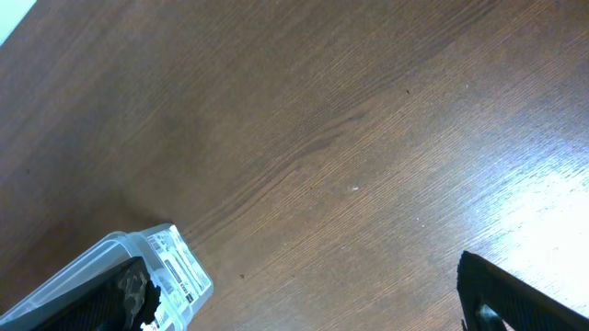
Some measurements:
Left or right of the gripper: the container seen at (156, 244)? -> left
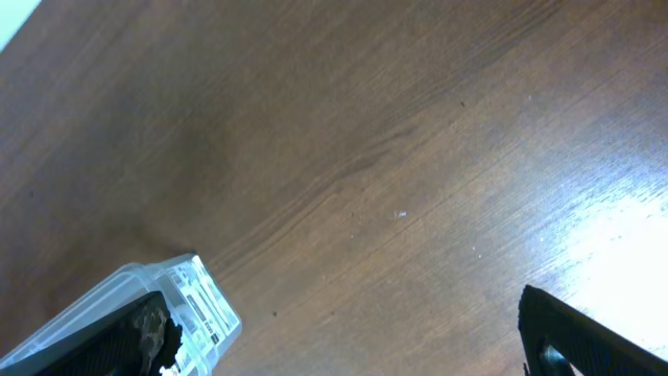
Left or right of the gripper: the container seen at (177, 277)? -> left
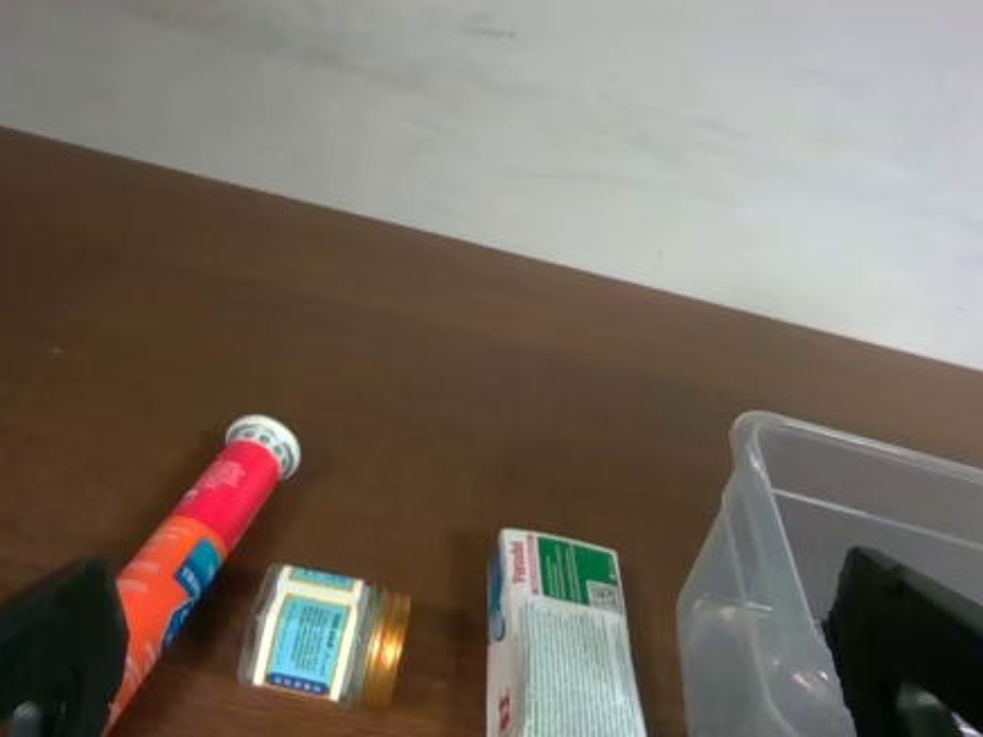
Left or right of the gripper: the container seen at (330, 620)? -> left
